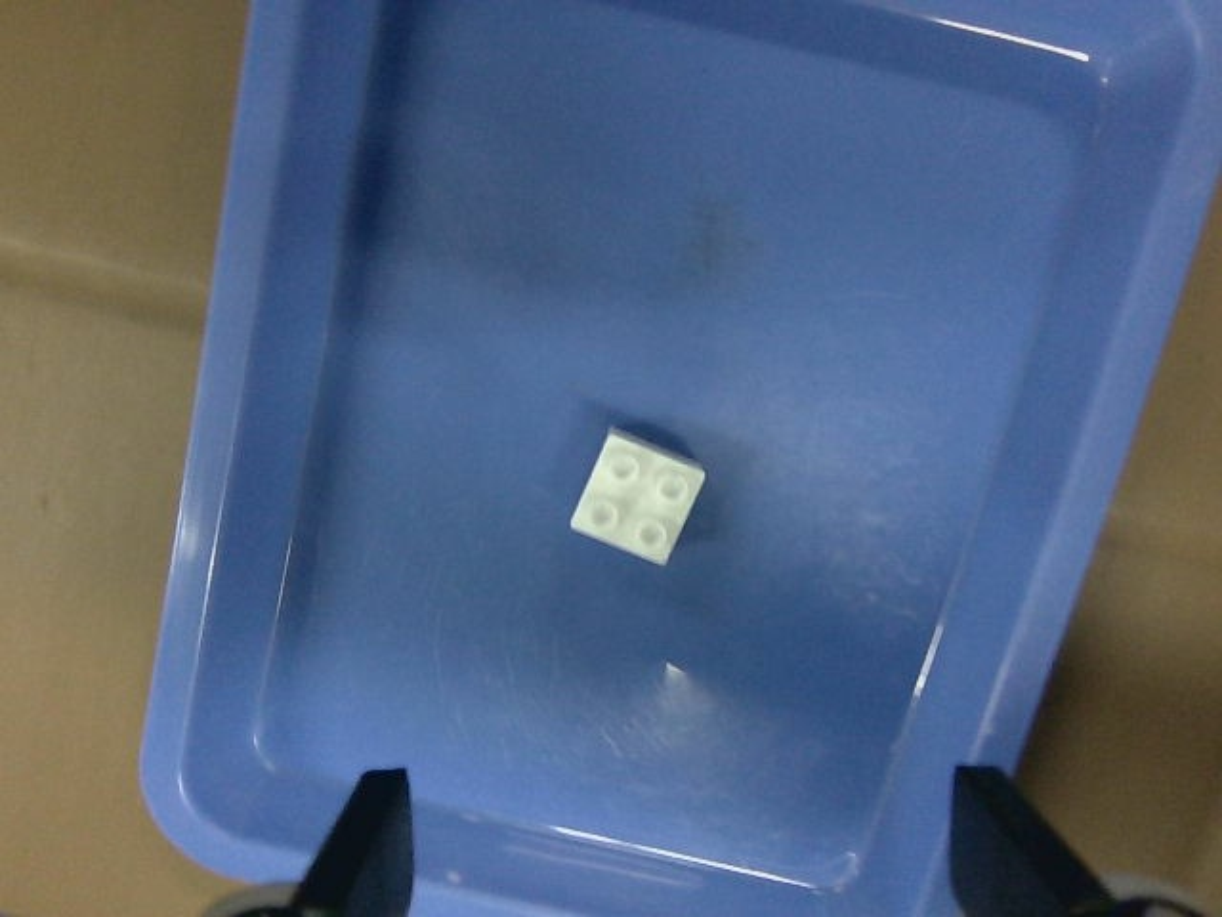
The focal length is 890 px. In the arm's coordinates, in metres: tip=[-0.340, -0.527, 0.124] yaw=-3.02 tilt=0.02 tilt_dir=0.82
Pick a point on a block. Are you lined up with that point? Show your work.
Block: pixel (642, 488)
Where the gripper would land: (663, 582)
Gap right in the picture ≈ -0.007 m
Gap up in the picture ≈ 0.036 m
Picture right, in the arm's axes = (cos(yaw), sin(yaw)) = (cos(-3.02), sin(-3.02)) = (-0.993, -0.121)
Picture up, in the arm's axes = (-sin(yaw), cos(yaw)) = (0.121, -0.993)
Move = gap right × picture right + gap up × picture up = -0.007 × (-0.993, -0.121) + 0.036 × (0.121, -0.993) = (0.011, -0.035) m
Goal = tip + move = (-0.340, -0.527) + (0.011, -0.035) = (-0.329, -0.562) m
Distance to move = √(0.011² + (-0.035)²) = 0.037 m
Lined up (within 0.02 m)? 0.037 ≥ 0.02, so no
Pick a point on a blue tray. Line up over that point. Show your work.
Blue tray: pixel (854, 253)
Where the gripper would land: (663, 582)
Gap right in the picture ≈ 0.060 m
Gap up in the picture ≈ 0.106 m
Picture right, in the arm's axes = (cos(yaw), sin(yaw)) = (cos(-3.02), sin(-3.02)) = (-0.993, -0.121)
Picture up, in the arm's axes = (-sin(yaw), cos(yaw)) = (0.121, -0.993)
Move = gap right × picture right + gap up × picture up = 0.060 × (-0.993, -0.121) + 0.106 × (0.121, -0.993) = (-0.047, -0.113) m
Goal = tip + move = (-0.340, -0.527) + (-0.047, -0.113) = (-0.387, -0.640) m
Distance to move = √((-0.047)² + (-0.113)²) = 0.122 m
Lined up to begin with (within 0.02 m)? 0.122 ≥ 0.02, so no
